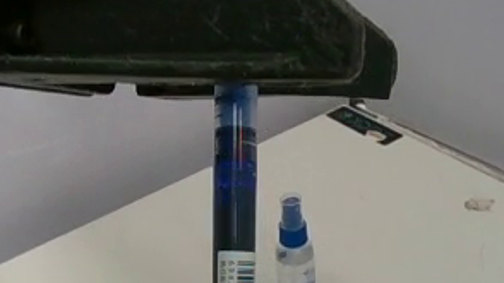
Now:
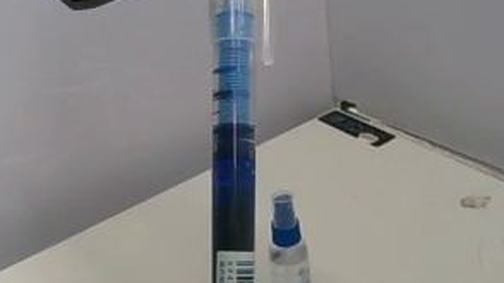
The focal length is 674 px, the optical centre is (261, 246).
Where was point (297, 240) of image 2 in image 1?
[303, 242]
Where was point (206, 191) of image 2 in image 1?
[208, 190]
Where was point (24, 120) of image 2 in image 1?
[38, 112]
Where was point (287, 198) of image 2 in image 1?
[295, 200]
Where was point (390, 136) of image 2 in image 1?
[397, 134]
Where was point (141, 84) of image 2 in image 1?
hidden
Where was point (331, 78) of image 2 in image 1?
hidden
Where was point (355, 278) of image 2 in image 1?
[359, 277]
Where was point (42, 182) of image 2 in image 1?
[53, 172]
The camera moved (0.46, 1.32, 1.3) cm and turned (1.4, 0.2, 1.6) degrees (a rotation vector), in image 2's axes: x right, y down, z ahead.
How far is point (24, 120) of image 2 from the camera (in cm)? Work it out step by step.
Same point in image 1: (38, 112)
Lens distortion: small
With the camera's turn undone = (38, 112) rotated by (-1.4, -0.2, -1.6) degrees = (33, 135)
Shift in y = 135 - 120 = 15 px
Pixels from centre = 135 - 246 = -111 px
Depth = (focal length × move down - pixels from centre × move ahead) / shift = (674 × 1.32 - (-111) × 1.3) / 15 = (889.68 - (-144.3)) / 15 = 1033.98 / 15 = 68.9 cm
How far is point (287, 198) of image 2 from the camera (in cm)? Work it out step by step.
Same point in image 1: (295, 200)
Lens distortion: small
With the camera's turn undone = (295, 200) rotated by (-1.4, -0.2, -1.6) degrees = (292, 216)
Shift in y = 216 - 198 = 18 px
Pixels from centre = 216 - 246 = -30 px
Depth = (focal length × move down - pixels from centre × move ahead) / shift = (674 × 1.32 - (-30) × 1.3) / 18 = (889.68 - (-39)) / 18 = 928.68 / 18 = 51.6 cm
